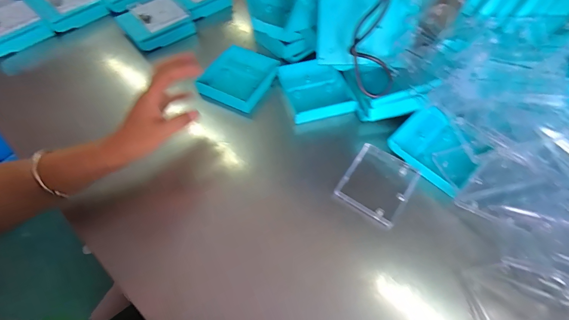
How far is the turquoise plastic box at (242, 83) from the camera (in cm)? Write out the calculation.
Opposite edges: (209, 64), (268, 89)
Real size ≈ 11.0 cm
Apparent size = sqrt((268 - 209)^2 + (89 - 64)^2) = 64 px
Focal length ≈ 300 px
Distance = focal length * real size / apparent size = 300 * 11.0 / 64 = 51.6 cm
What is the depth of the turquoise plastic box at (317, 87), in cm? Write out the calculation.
Opposite edges: (284, 95), (345, 82)
Real size ≈ 10.6 cm
Apparent size = sqrt((345 - 284)^2 + (95 - 82)^2) = 62 px
Distance = focal length * real size / apparent size = 300 * 10.6 / 62 = 51.3 cm
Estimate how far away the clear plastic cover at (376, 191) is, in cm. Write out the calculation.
Opposite edges: (349, 166), (407, 202)
Real size ≈ 9.6 cm
Apparent size = sqrt((407 - 349)^2 + (202 - 166)^2) = 68 px
Distance = focal length * real size / apparent size = 300 * 9.6 / 68 = 42.4 cm
